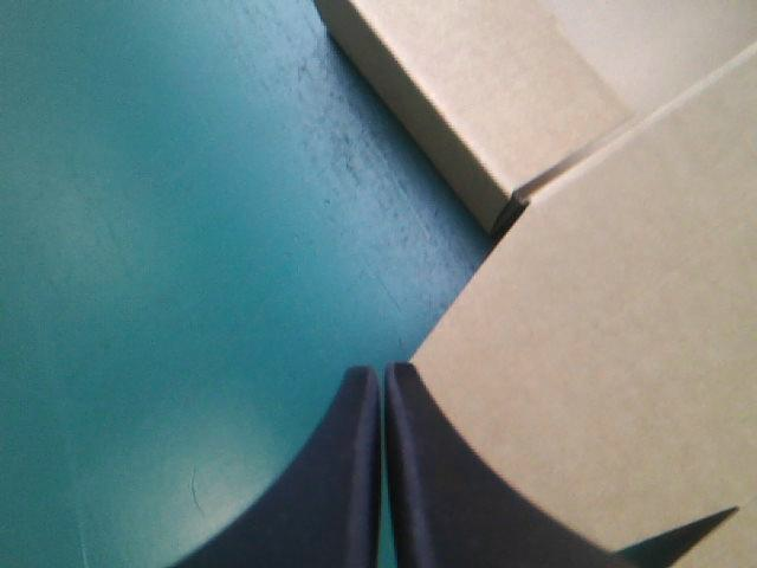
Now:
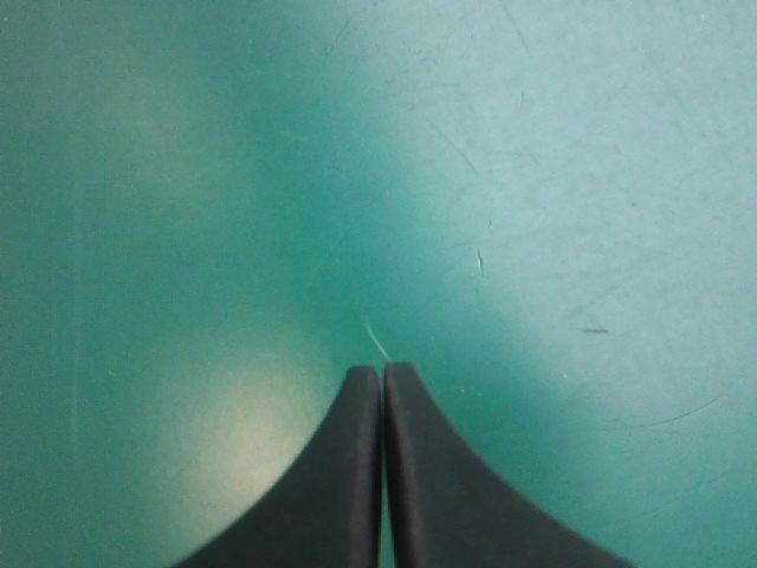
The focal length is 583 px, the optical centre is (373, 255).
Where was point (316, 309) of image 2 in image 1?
hidden
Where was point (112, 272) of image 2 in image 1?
[108, 515]
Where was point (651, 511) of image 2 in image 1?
out of view
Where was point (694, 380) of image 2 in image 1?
hidden
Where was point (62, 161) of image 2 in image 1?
[51, 429]
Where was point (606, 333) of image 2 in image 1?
hidden
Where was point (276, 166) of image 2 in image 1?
[226, 410]
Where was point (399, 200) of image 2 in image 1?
hidden
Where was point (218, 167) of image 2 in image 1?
[180, 417]
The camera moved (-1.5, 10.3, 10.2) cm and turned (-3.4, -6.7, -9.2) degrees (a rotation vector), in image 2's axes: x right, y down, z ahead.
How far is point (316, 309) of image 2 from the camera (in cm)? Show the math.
Same point in image 1: hidden, so can't triangulate
Estimated depth ~ 25.8 cm
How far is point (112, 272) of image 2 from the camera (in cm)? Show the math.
Same point in image 1: (108, 515)
Lens distortion: small
Without the rotation = (108, 515) rotated by (3.4, 6.7, 9.2) degrees = (159, 427)
Disparity in y = 427 - 272 = 155 px
Pixels from centre = 427 - 255 = 172 px
Depth = (focal length * move down - pixels from centre * move ahead) / disparity = (583 * 10.3 - 172 * 10.2) / 155 = (6004.9 - 1754.4) / 155 = 4250.5 / 155 = 27.4 cm
